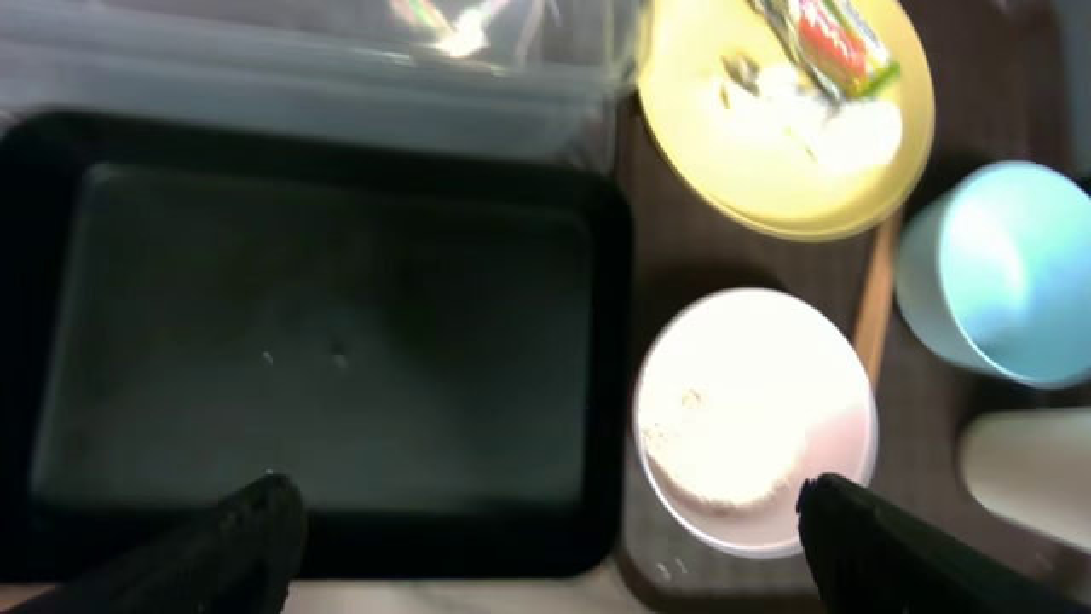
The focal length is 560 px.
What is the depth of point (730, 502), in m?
0.285
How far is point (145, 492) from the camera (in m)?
0.247
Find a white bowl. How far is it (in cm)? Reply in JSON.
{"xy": [752, 338], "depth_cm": 29.6}
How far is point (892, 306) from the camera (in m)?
0.327
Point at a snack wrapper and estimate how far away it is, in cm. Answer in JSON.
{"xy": [831, 41], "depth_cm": 32.9}
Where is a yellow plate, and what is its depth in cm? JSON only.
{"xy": [744, 164], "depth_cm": 31.8}
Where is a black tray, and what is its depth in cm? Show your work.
Location: (297, 306)
Opposite edges: (315, 144), (315, 575)
Apparent size = 575 − 144 = 431 px
Real size ≈ 19.1 cm
Depth = focal length × real size / apparent size = 560 × 19.1 / 431 = 24.8 cm
